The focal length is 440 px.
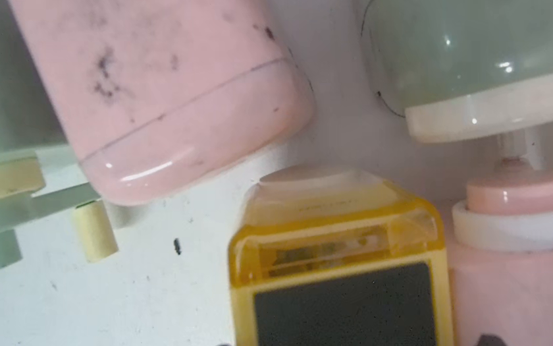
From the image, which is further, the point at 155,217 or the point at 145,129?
the point at 155,217

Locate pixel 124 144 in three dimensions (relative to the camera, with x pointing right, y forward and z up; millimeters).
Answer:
(-34, 103, 7)

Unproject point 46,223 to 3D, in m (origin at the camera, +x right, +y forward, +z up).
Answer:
(-0.092, 0.190, -0.018)

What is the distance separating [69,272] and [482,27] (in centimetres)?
17.6

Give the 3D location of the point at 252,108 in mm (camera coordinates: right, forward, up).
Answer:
(-5, 101, 14)

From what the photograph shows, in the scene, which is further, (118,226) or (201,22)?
(118,226)

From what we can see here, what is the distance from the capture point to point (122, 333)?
19.3 centimetres

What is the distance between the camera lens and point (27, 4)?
101 mm

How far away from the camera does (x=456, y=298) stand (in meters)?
0.106

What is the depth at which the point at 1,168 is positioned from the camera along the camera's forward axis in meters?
0.118

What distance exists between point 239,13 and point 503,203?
7.7cm

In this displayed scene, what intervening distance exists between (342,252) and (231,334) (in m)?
0.115

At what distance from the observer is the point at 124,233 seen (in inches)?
7.43

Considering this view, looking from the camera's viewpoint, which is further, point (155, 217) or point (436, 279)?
point (155, 217)

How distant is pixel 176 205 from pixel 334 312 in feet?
0.360

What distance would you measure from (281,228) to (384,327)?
27 millimetres

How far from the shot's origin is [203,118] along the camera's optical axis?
10.1 centimetres

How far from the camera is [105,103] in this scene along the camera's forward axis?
0.102 meters

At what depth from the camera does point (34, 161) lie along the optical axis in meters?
0.127

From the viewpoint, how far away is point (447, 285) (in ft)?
0.299

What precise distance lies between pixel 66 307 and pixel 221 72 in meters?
0.138
